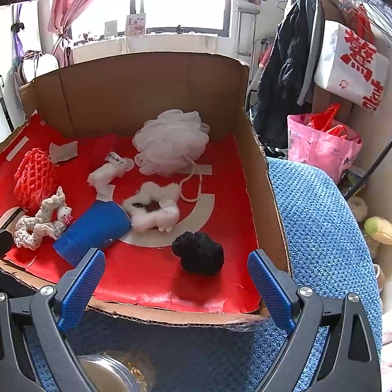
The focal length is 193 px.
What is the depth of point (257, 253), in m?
0.098
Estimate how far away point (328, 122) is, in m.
0.528
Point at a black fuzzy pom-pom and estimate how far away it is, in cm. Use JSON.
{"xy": [198, 253], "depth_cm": 14.2}
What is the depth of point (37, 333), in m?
0.041
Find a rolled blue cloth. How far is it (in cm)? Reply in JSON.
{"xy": [94, 231], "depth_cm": 16.6}
